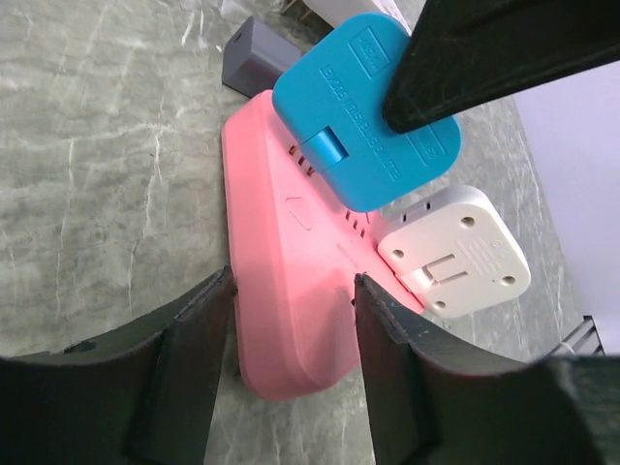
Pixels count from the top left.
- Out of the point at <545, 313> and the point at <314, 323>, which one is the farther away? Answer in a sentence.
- The point at <545, 313> lies farther out.
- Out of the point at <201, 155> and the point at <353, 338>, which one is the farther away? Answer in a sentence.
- The point at <201, 155> lies farther out.
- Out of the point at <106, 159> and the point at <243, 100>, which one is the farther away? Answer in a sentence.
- The point at <243, 100> lies farther out.
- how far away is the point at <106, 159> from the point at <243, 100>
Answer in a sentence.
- My estimate is 85 mm.
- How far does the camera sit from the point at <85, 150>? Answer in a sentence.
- The camera is 144 mm from the point at <85, 150>.
